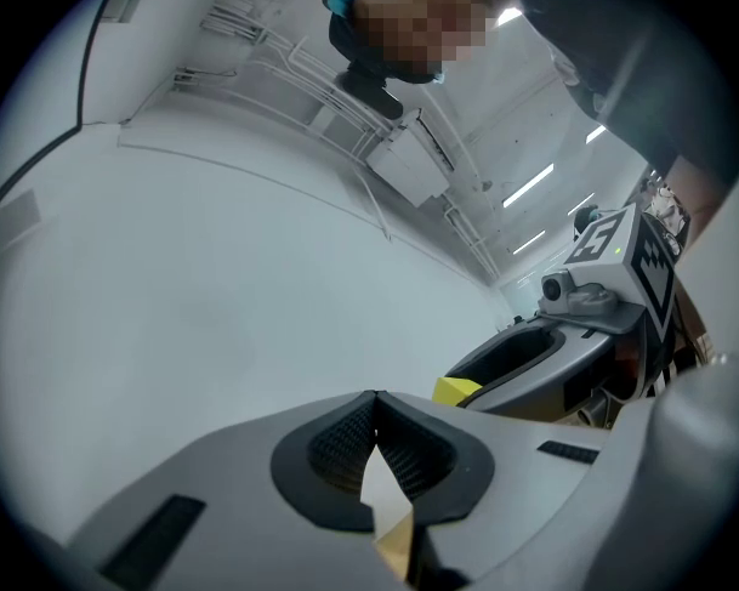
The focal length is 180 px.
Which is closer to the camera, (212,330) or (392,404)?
(392,404)

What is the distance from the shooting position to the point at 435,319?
1.11 metres

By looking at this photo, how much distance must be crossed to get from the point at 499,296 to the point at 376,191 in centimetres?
501.6

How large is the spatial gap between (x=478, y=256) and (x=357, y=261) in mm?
3672

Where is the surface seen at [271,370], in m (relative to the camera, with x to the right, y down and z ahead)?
(-0.225, 0.171, 0.373)

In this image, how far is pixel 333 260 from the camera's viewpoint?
0.75 meters

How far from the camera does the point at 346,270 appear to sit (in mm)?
777

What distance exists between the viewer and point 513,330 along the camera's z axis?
13.9 centimetres

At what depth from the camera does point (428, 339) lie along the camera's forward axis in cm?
92.9

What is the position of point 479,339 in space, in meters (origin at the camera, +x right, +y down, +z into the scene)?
(1.068, 0.421, 1.586)

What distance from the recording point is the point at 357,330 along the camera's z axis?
0.63 metres

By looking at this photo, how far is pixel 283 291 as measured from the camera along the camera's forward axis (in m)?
0.52

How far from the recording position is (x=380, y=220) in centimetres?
138.9

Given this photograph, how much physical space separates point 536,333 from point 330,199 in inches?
46.66

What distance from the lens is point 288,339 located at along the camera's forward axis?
0.45m

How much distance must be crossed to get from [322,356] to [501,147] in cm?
352.6

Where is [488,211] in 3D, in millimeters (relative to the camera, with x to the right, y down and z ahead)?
(2500, -1793, 3290)

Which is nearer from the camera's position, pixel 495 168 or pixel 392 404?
pixel 392 404

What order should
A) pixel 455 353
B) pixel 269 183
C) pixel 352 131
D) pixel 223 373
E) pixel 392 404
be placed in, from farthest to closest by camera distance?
pixel 352 131 > pixel 455 353 > pixel 269 183 > pixel 223 373 > pixel 392 404

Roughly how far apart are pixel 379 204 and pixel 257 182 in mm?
1260

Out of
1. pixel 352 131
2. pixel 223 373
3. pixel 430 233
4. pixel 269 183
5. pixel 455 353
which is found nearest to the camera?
pixel 223 373

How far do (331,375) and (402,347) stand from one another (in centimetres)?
36.2
